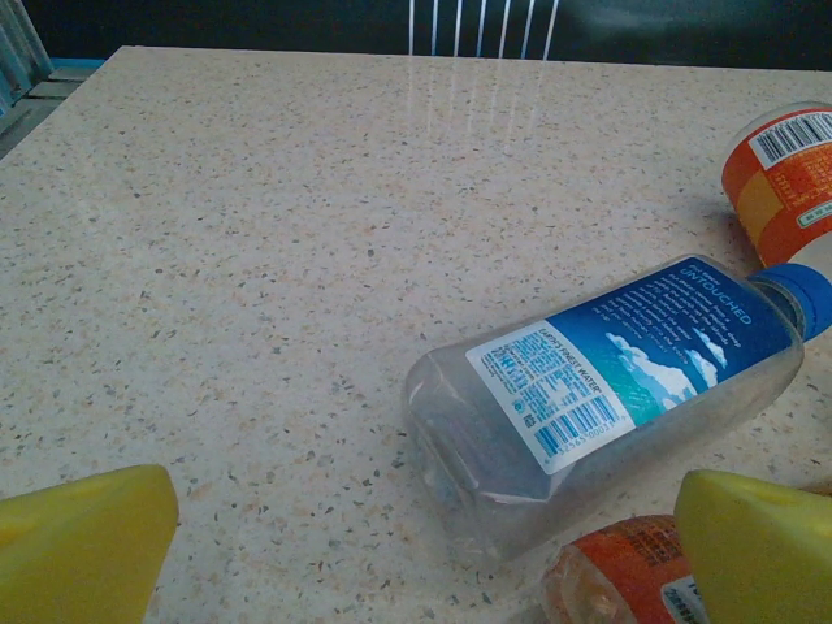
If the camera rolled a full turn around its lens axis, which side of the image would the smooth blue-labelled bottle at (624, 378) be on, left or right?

right

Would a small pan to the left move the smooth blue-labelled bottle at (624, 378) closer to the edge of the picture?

yes

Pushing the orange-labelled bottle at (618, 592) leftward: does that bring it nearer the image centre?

yes

